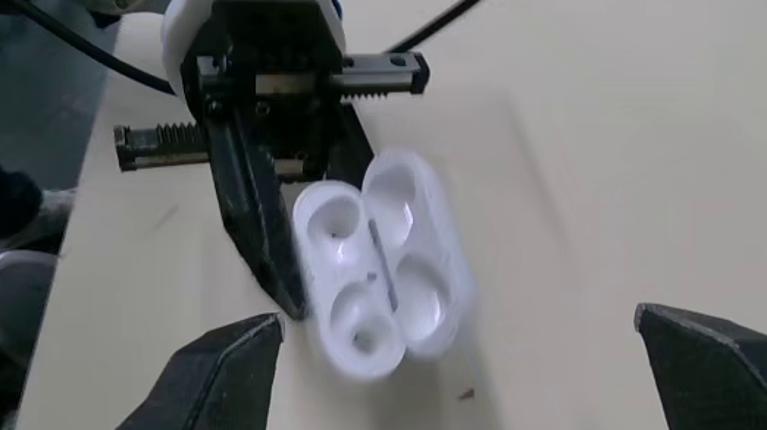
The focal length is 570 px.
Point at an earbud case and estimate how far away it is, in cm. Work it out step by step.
Position in the image: (390, 283)
Edge pixels: (354, 189), (410, 354)
Apparent span = √((410 - 354)² + (354 - 189)²) = 174 px
Physical span ≈ 4.7 cm
Distance = focal length · physical span / apparent span = 570 · 4.7 / 174 = 15.4 cm
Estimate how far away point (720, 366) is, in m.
0.078
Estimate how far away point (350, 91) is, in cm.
19.4
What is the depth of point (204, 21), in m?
0.180
